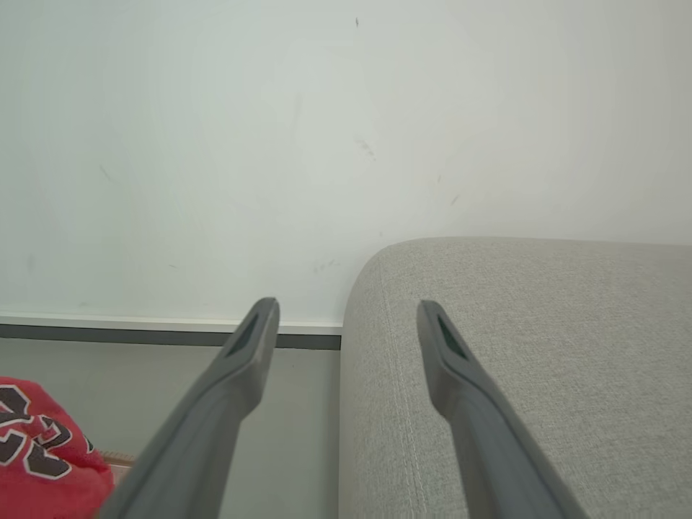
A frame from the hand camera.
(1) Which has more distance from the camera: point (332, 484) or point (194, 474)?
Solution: point (332, 484)
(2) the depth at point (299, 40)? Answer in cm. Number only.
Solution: 46.8
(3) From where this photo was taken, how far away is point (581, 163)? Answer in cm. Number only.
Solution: 55.0
